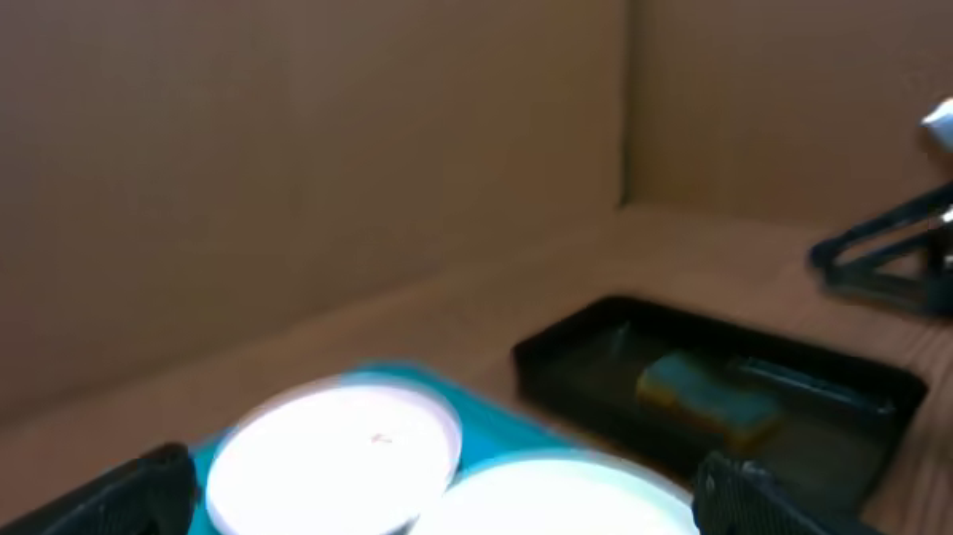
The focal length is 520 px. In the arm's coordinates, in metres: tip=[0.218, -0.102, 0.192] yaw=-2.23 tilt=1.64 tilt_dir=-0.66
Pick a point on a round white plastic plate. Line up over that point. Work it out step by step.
Round white plastic plate: pixel (335, 462)
Spot straight below the gripper: below the image
Error right in the image ≈ -0.099 m
Error up in the image ≈ 0.246 m
Image right, in the arm's axes = (cos(yaw), sin(yaw)) = (cos(-2.23), sin(-2.23)) = (-0.612, -0.790)
Image up, in the arm's axes = (-sin(yaw), cos(yaw)) = (0.790, -0.612)
Move = error right * image right + error up * image up = -0.099 * (-0.612, -0.790) + 0.246 * (0.790, -0.612) = (0.255, -0.072) m
Goal = tip + move = (0.218, -0.102) + (0.255, -0.072) = (0.473, -0.174) m
Length of the move = sqrt(0.255^2 + (-0.072)^2) = 0.265 m
Lined up before the move (within 0.02 m)? 0.265 >= 0.02, so no
